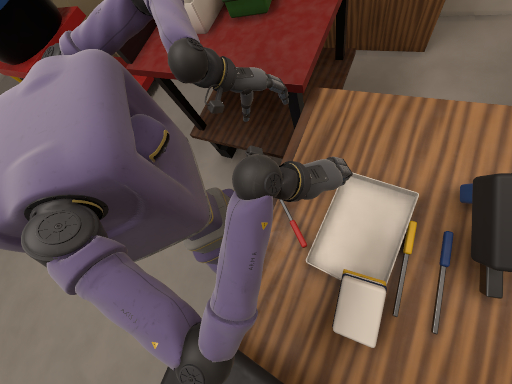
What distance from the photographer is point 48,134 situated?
0.43 m

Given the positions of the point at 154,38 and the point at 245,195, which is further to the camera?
the point at 154,38

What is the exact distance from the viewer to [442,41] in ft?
5.77

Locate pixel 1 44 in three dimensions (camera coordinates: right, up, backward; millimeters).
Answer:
(-1834, 1063, -1652)

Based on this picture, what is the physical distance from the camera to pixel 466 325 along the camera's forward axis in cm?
51.9

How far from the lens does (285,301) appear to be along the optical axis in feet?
2.12

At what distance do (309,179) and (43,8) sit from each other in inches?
100.49

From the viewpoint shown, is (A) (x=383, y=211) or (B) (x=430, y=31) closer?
(A) (x=383, y=211)

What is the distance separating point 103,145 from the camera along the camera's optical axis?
40.3 centimetres

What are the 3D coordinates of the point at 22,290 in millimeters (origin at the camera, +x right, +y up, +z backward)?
(-2170, -915, -2131)

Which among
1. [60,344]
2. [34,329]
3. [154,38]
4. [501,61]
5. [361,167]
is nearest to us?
[361,167]

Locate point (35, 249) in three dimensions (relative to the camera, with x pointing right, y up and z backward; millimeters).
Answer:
(-338, -88, -351)

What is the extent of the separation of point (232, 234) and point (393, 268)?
19.93 inches

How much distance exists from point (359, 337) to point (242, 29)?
3.784 ft

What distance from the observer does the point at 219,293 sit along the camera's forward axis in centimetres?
31.9

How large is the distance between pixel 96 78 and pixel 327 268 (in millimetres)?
719

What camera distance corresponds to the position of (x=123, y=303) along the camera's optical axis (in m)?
0.35

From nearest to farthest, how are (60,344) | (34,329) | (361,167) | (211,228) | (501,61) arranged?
(361,167), (211,228), (501,61), (60,344), (34,329)

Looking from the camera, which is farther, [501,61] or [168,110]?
[168,110]

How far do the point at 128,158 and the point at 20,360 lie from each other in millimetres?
2645

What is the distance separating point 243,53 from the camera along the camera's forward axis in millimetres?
923

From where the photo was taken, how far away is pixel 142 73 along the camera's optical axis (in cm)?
111.9

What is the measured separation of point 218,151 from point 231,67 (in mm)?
1504
